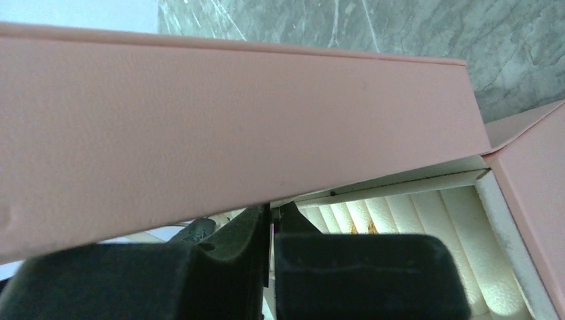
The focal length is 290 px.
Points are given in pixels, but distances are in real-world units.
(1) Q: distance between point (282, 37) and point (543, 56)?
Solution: 19.1 cm
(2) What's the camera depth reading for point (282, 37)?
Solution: 26.2 cm
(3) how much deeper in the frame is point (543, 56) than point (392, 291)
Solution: 9.5 cm
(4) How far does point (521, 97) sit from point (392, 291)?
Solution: 15.1 cm
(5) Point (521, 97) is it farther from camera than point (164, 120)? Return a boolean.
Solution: true
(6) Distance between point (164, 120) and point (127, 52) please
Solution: 1.1 cm
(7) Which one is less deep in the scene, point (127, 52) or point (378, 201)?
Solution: point (127, 52)
